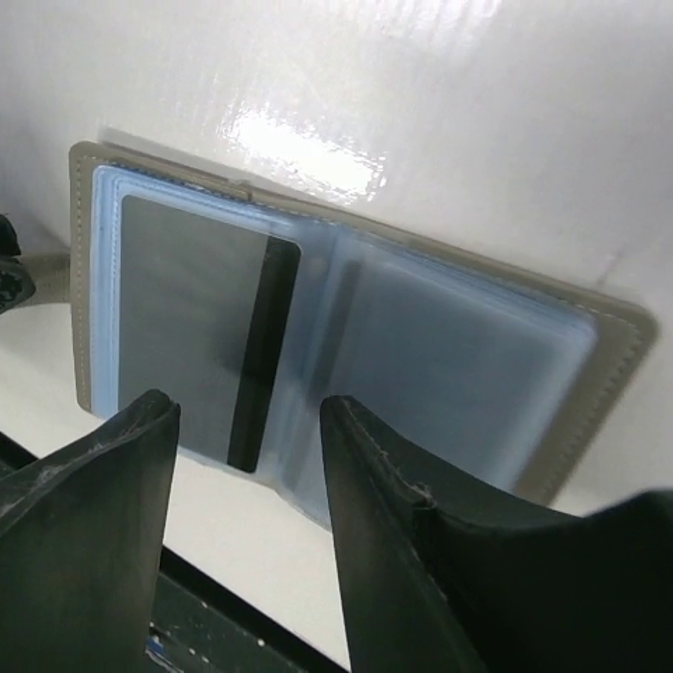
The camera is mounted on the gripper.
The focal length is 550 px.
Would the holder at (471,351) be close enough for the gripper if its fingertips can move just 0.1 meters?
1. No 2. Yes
2
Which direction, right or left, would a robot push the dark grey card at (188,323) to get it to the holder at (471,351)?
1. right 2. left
1
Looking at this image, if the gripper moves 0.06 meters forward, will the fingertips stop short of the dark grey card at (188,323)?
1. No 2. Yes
1
